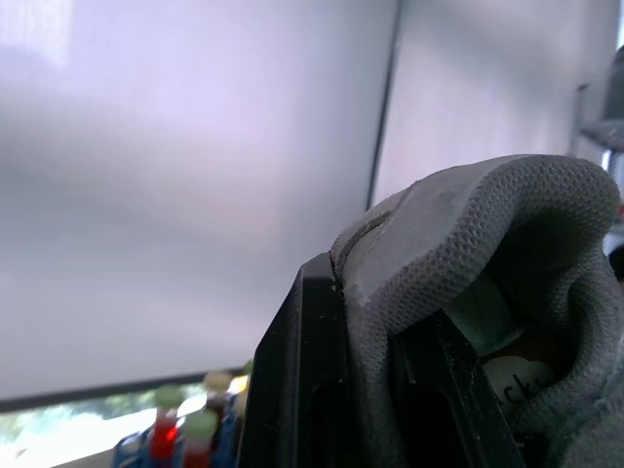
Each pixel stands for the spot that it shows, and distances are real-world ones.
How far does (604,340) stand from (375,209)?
50 millimetres

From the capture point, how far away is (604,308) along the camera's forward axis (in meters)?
0.07

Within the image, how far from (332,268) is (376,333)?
0.093 ft

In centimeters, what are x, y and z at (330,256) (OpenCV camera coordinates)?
(0.4, 0.6, 9.8)

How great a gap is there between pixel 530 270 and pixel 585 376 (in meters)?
0.02

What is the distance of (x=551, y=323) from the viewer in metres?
0.08

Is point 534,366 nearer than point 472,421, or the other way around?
point 472,421

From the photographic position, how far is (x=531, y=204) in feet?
0.21

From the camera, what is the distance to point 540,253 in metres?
0.07

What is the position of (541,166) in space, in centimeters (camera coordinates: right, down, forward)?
(3.8, -1.1, 6.3)

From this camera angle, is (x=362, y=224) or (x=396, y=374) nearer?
(x=396, y=374)

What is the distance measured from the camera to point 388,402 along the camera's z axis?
6.1cm

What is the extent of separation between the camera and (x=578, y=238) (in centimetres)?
6.6

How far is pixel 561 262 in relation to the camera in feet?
0.23

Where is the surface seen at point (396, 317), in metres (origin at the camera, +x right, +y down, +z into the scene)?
(0.013, 0.014, 0.061)

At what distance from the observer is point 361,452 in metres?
0.06

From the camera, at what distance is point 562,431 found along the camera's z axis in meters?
0.06

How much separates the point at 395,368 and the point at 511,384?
0.100 ft
